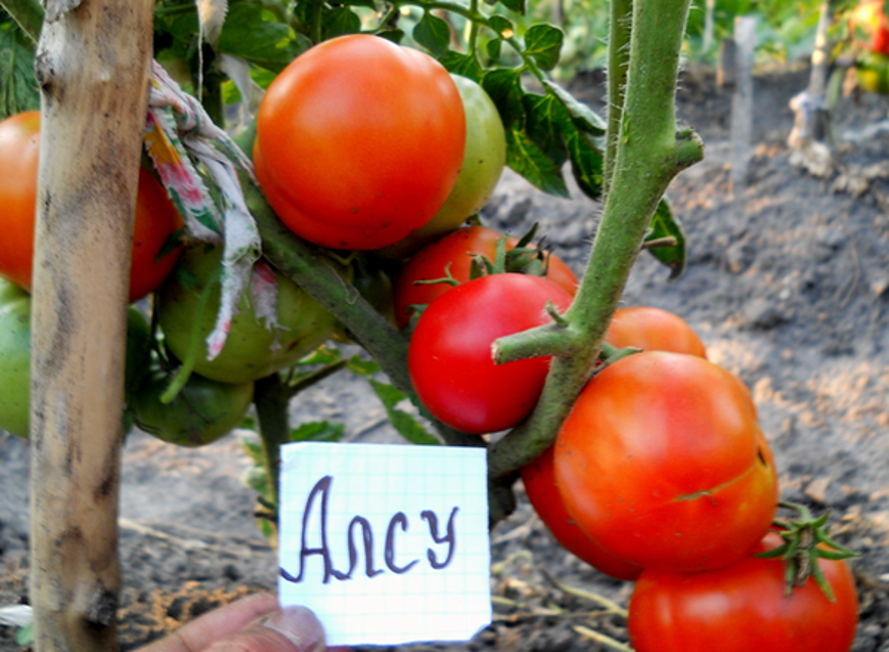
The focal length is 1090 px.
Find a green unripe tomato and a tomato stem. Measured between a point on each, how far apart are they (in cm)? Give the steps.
Green unripe tomato: at (245, 329), depth ≈ 40.4 cm
Tomato stem: at (341, 304), depth ≈ 40.0 cm
Gap across the image ≈ 3.7 cm
Depth gap = 40.4 - 40.0 = 0.4 cm
Total distance = sqrt(gap across the image^2 + depth gap^2) = sqrt(3.7^2 + 0.4^2) = 3.7 cm
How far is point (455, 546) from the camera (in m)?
0.363
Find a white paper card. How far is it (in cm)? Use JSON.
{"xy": [396, 535], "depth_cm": 35.9}
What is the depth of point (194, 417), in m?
0.442
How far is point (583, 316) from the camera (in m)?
0.340
